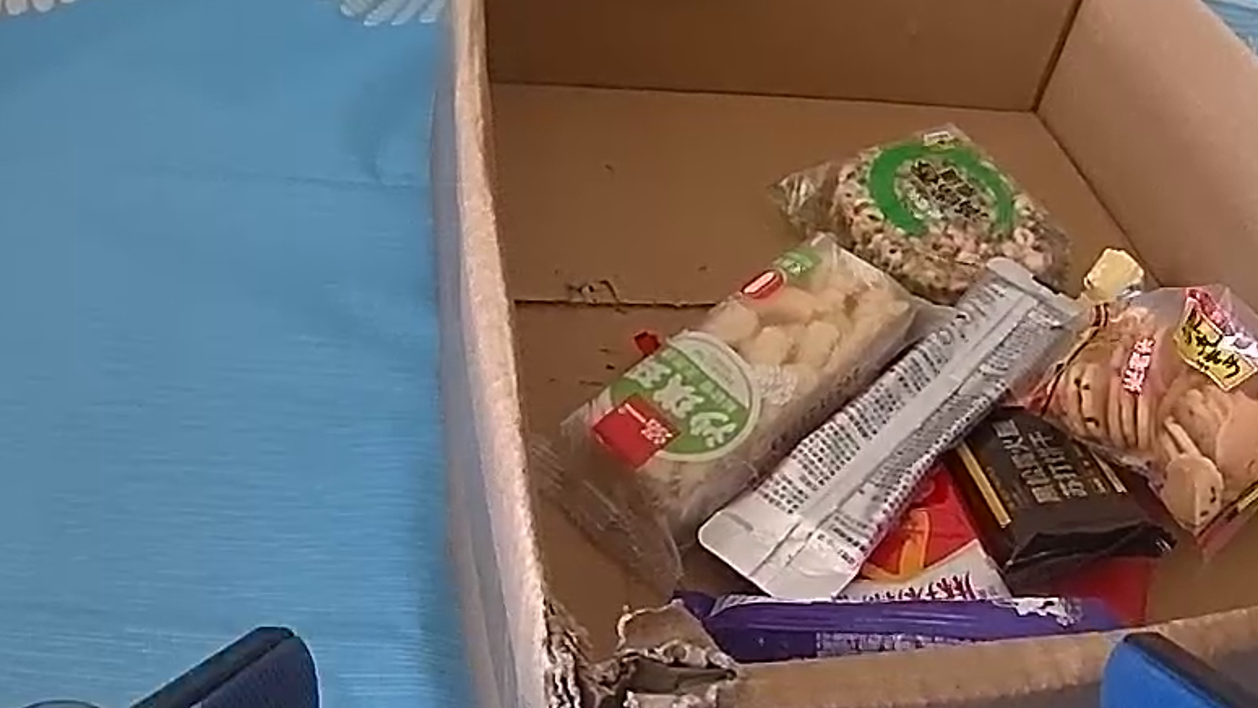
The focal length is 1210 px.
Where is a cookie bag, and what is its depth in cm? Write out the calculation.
Location: (919, 208)
Opposite edges: (800, 231), (1039, 204)
Span in pixels = √((1039 - 800)² + (231 - 204)²) = 241 px
Actual span ≈ 9.2 cm
Distance from the camera = focal length · actual span / span in pixels = 1210 · 9.2 / 241 = 46.2 cm
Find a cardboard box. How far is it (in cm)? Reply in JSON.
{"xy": [667, 39], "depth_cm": 48.7}
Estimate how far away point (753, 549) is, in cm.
32.0
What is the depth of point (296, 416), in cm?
37.6
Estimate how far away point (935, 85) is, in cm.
52.8
